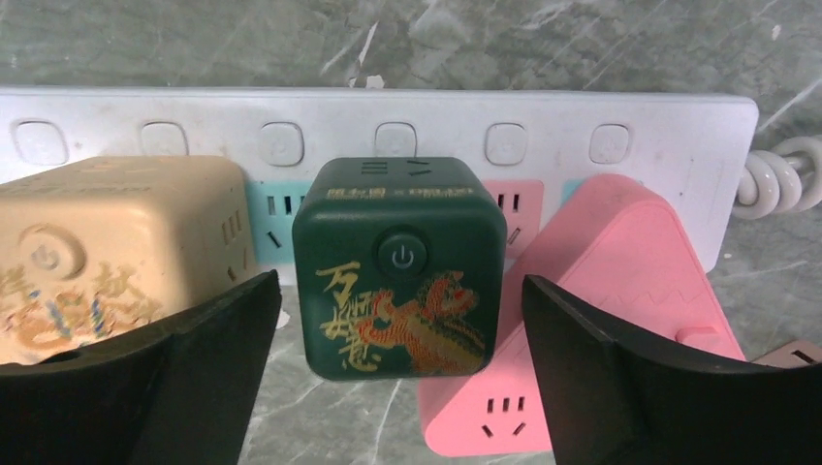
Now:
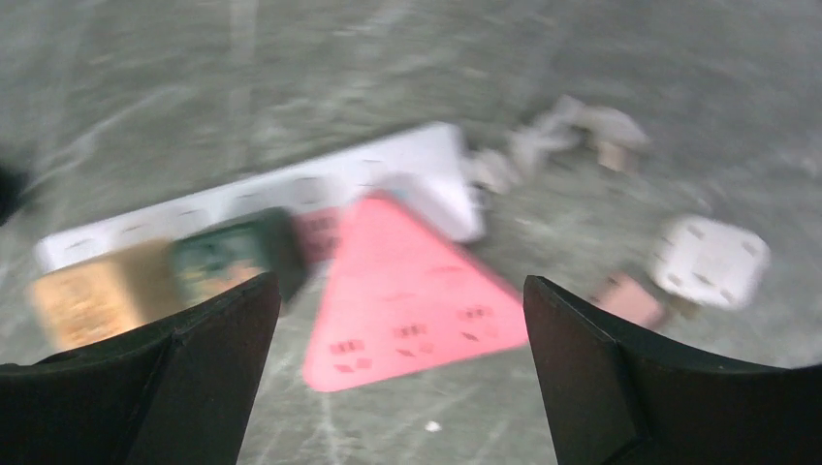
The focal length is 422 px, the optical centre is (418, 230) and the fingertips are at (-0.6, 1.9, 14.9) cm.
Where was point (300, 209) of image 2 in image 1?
[485, 171]
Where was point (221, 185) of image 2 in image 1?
[346, 90]
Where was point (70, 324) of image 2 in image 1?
[33, 317]
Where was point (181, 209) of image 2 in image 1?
[263, 114]
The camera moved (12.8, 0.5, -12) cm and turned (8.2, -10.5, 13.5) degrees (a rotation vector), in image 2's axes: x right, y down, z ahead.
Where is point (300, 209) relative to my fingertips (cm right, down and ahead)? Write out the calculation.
Match in image 1: (485, 171)
Lens distortion: small
Corrected for the turn = (485, 171) rotated by (-8.2, 10.5, -13.5) degrees = (556, 206)
Shift in x = 556 − 300 = 256 px
Pixels from centre = 556 − 418 = 138 px
Depth = (focal length × move right − pixels from centre × move ahead) / shift = (422 × 12.8 − 138 × (-12)) / 256 = (5401.6 − (-1656)) / 256 = 7057.6 / 256 = 27.6 cm
Right of the camera = (x − centre x) × depth / focal length = (300 − 418) × 27.6 / 422 = -7.7 cm
Down from the camera = (y − centre y) × depth / focal length = (209 − 230) × 27.6 / 422 = -1.4 cm
From the fingertips = (right, down, depth) − fingertips = (-7.7, -1.4, 27.6) − (-0.6, 1.9, 14.9) = (-7.1, -3.3, 12.7) cm
Between the fingers? no
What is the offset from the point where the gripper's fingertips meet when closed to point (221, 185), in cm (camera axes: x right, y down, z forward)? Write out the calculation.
Match in image 1: (346, 90)
Lens distortion: small
Corrected for the turn = (346, 90) rotated by (-8.2, 10.5, -13.5) degrees = (402, 167)
Shift in x = 402 − 221 = 181 px
Pixels from centre = 402 − 418 = -16 px
Depth = (focal length × move right − pixels from centre × move ahead) / shift = (422 × 12.8 − (-16) × (-12)) / 181 = (5401.6 − 192) / 181 = 5209.6 / 181 = 28.8 cm
Right of the camera ≈ -13.6 cm
Down from the camera ≈ -3.1 cm
From the fingertips = (right, down, depth) − fingertips = (-13.6, -3.1, 28.8) − (-0.6, 1.9, 14.9) = (-13.0, -5.0, 13.9) cm
Between the fingers? no
